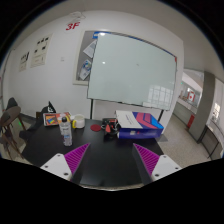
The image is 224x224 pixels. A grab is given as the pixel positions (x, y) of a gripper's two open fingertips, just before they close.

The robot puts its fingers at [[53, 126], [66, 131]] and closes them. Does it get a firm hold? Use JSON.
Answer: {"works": false, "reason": "misses"}

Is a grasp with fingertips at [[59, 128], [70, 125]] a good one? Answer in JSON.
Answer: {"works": false, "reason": "misses"}

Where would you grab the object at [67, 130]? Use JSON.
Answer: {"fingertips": [[59, 120], [71, 125]]}

